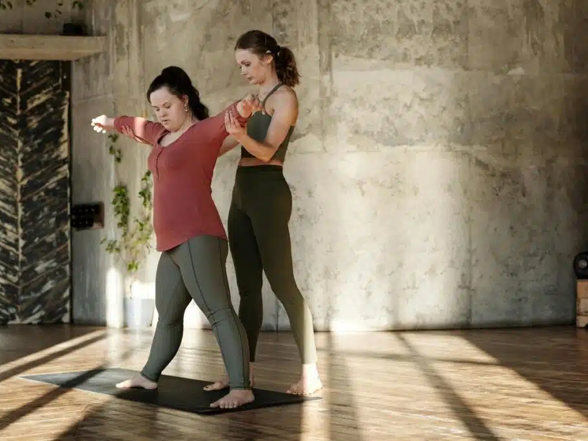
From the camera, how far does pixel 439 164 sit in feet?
25.2

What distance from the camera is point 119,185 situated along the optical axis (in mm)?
8899

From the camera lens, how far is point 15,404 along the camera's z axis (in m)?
3.90

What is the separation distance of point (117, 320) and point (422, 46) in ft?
11.8

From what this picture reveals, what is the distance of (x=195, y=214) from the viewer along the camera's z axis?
12.5 feet

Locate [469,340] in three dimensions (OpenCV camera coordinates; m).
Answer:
(1.18, 0.80, 6.60)

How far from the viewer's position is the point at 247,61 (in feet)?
13.1

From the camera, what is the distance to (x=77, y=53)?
9194 millimetres

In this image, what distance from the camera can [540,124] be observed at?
7.90 meters

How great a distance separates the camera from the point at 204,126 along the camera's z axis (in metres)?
3.83

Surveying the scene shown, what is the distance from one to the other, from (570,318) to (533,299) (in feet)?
1.27

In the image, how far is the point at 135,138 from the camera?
4.29 metres

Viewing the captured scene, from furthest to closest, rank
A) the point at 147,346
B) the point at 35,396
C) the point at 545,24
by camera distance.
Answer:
1. the point at 545,24
2. the point at 147,346
3. the point at 35,396

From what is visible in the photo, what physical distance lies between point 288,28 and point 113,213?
8.12 feet

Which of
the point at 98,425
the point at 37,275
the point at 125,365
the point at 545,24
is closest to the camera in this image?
the point at 98,425

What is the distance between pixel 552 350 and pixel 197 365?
83.0 inches

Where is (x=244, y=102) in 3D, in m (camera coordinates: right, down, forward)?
(-0.18, -0.42, 3.51)

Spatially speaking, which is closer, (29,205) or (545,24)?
(545,24)

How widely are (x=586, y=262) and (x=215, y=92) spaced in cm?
323

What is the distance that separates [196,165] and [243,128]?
329 mm

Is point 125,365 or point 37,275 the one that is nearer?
point 125,365

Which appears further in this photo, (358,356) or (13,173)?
(13,173)

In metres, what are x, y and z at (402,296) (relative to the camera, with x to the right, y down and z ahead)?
(0.84, 0.59, 7.59)
